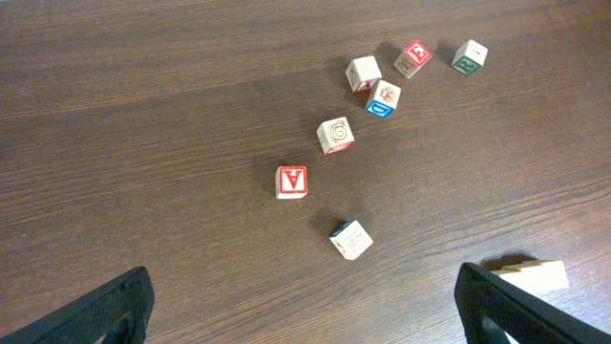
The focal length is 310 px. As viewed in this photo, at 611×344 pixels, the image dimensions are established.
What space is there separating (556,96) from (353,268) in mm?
424

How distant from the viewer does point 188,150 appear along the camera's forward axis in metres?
0.345

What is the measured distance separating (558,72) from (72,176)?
689 millimetres

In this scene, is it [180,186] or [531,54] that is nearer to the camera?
[180,186]

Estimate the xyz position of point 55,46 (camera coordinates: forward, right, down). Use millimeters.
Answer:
(345, -281, -142)

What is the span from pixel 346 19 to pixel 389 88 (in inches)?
5.14

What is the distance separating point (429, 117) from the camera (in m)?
0.420

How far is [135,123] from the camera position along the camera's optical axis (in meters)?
0.341

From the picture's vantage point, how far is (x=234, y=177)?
348mm

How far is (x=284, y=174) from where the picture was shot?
0.328m

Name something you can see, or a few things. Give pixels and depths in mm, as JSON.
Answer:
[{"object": "green-marked cube", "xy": [469, 54], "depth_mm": 421}]

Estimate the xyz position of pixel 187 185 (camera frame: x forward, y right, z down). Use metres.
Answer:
(0.336, -0.129, 0.014)

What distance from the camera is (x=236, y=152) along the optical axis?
356 mm

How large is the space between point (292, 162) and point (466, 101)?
27.0 centimetres

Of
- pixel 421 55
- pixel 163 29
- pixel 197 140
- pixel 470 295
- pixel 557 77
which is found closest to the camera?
pixel 470 295

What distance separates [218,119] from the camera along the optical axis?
14.21 inches

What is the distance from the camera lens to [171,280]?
1.017 feet

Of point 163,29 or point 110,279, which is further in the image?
point 163,29
